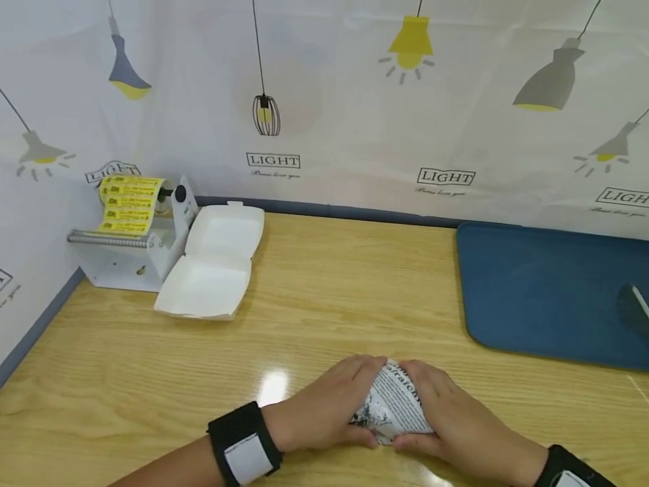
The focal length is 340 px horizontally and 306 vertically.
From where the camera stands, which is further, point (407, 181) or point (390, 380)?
point (407, 181)

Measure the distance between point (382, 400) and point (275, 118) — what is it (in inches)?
17.81

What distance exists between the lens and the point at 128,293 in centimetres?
54.6

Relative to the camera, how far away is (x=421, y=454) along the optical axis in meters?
0.37

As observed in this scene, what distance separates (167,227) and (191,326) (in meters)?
0.19

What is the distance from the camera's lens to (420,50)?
1.354 ft

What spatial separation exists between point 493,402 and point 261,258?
1.358 ft

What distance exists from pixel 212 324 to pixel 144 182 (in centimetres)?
26.9

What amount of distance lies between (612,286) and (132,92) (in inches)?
30.53

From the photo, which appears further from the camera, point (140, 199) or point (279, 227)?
point (279, 227)

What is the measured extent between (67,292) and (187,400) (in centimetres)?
28.1

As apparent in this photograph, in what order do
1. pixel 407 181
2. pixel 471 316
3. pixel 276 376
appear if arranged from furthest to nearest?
pixel 407 181 → pixel 471 316 → pixel 276 376

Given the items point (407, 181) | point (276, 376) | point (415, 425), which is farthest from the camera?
point (407, 181)

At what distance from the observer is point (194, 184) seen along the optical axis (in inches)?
25.28

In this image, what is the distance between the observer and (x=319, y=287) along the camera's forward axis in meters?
0.55

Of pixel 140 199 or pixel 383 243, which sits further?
pixel 383 243

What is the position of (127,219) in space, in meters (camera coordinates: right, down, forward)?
(-0.301, -0.041, 0.520)

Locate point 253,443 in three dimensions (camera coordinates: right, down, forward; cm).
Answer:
(-6.4, 20.3, 31.0)

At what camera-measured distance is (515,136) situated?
1.627 ft

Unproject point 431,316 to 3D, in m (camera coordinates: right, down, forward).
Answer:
(0.164, 0.124, 0.518)

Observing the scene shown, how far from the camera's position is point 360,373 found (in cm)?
40.8

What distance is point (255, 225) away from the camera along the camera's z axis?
0.59m

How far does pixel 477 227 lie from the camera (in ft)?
2.09
